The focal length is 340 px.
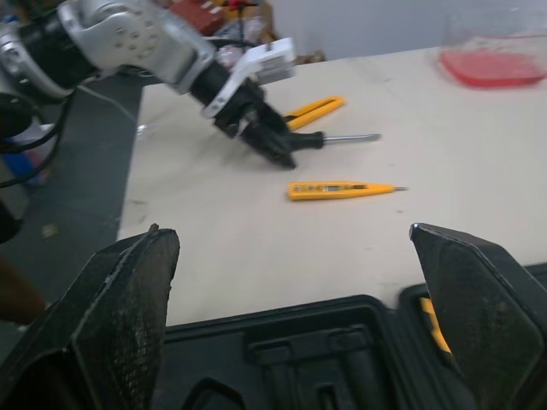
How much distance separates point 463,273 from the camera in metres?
0.073

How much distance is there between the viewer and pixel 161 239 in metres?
0.088

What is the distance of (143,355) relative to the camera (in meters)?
0.068

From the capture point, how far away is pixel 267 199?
0.352 meters

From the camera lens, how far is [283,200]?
34.9cm

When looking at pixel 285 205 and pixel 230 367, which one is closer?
pixel 230 367

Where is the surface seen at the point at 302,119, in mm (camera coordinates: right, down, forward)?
(38, -112, 447)

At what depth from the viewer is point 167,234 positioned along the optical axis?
0.094 m

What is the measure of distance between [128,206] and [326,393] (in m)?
0.271

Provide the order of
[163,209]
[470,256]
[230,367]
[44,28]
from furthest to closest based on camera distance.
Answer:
[163,209] > [44,28] > [230,367] > [470,256]

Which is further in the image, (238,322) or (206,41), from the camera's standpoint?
(206,41)

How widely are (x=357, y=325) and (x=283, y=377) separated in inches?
2.37

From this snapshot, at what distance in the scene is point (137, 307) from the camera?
0.068 m

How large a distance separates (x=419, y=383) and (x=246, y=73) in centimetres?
29.7

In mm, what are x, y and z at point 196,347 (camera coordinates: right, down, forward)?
(-51, 95, 222)

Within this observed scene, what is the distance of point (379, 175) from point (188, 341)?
25.7cm

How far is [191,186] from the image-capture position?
14.83 inches

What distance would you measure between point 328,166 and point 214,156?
139 millimetres

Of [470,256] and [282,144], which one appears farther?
[282,144]

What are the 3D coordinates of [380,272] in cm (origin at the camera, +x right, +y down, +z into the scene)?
(8.8, 5.5, 27.4)

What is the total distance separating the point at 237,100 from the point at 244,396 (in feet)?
0.873

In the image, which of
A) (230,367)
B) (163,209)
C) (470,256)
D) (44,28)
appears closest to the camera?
(470,256)

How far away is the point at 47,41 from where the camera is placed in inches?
11.13
